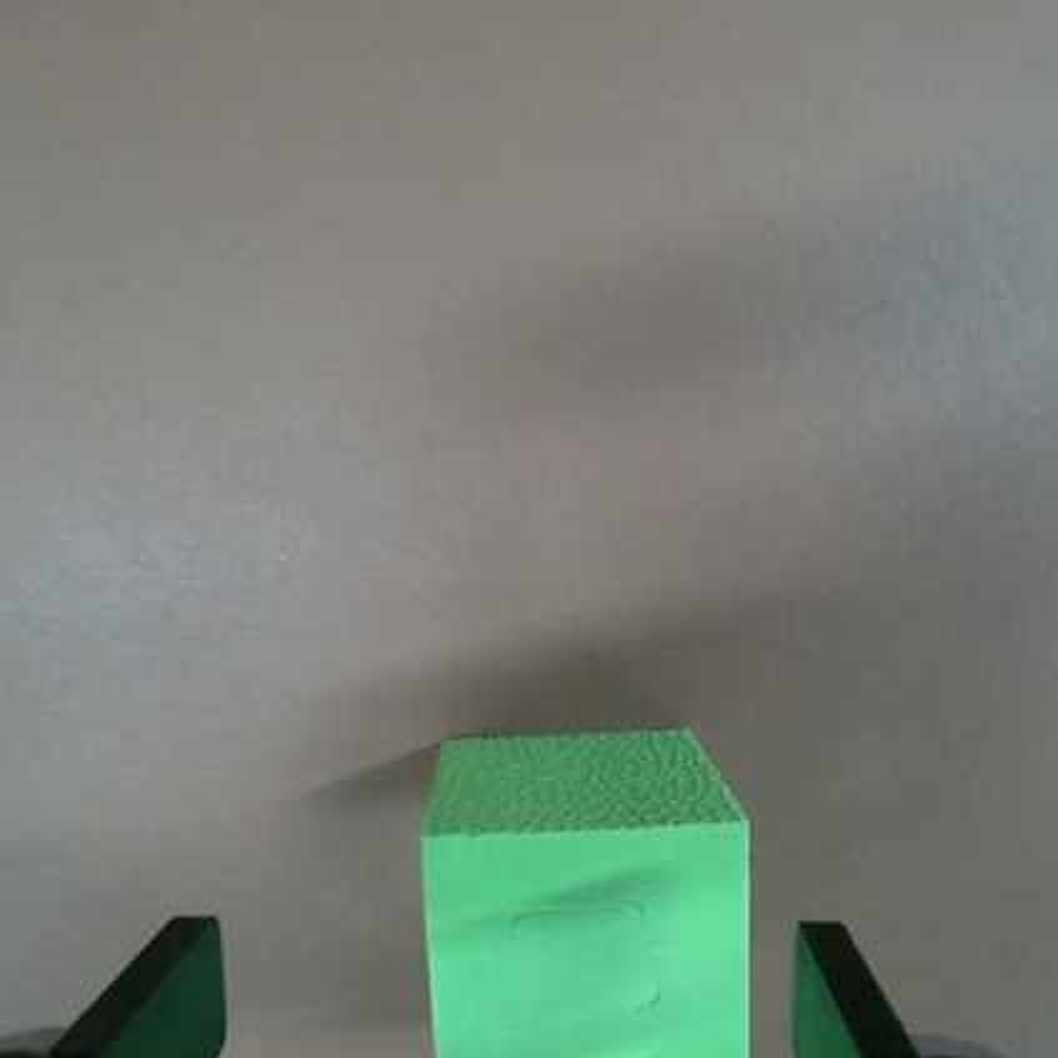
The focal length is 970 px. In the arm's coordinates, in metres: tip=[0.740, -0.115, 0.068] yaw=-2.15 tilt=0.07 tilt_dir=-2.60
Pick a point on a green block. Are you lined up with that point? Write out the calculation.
Green block: pixel (586, 961)
Going straight down, the gripper lands at: (507, 938)
Gap right in the picture ≈ 0.015 m
Gap up in the picture ≈ -0.006 m
Picture right, in the arm's axes = (cos(yaw), sin(yaw)) = (cos(-2.15), sin(-2.15)) = (-0.547, -0.837)
Picture up, in the arm's axes = (-sin(yaw), cos(yaw)) = (0.837, -0.547)
Move = gap right × picture right + gap up × picture up = 0.015 × (-0.547, -0.837) + (-0.006) × (0.837, -0.547) = (-0.013, -0.009) m
New position = tip + move = (0.740, -0.115) + (-0.013, -0.009) = (0.727, -0.124) m
Length of the move = √((-0.013)² + (-0.009)²) = 0.016 m
Lined up (within 0.02 m)? 0.016 < 0.02, so yes
